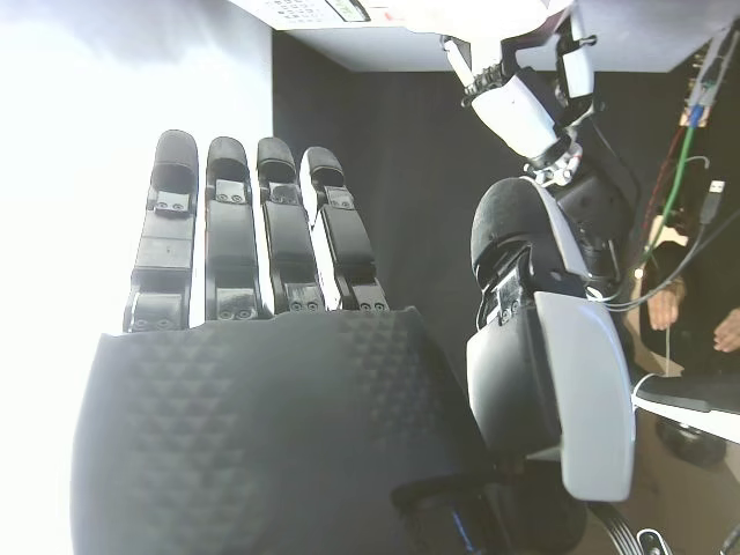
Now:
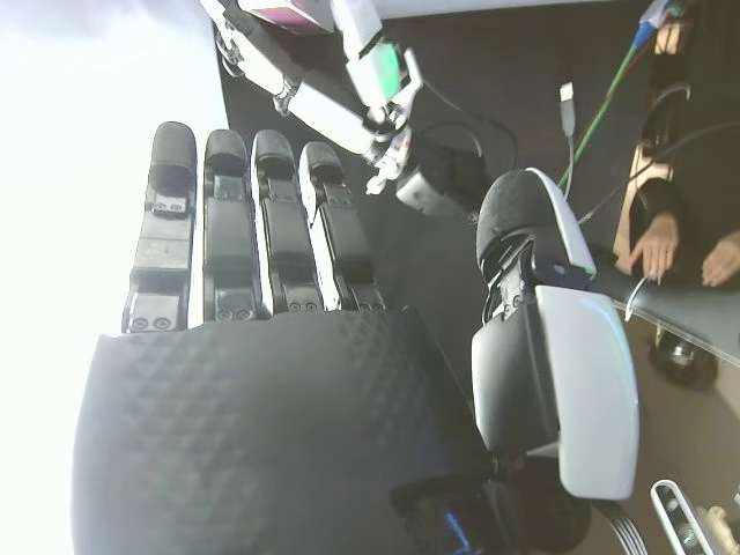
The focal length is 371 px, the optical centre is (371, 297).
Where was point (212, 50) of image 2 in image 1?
[269, 84]
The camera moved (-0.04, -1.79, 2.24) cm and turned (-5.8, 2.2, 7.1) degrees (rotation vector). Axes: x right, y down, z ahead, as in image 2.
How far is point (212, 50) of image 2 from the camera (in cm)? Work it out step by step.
In image 1: (269, 84)
Lens distortion: too large to triangulate
Depth ≈ 53.3 cm
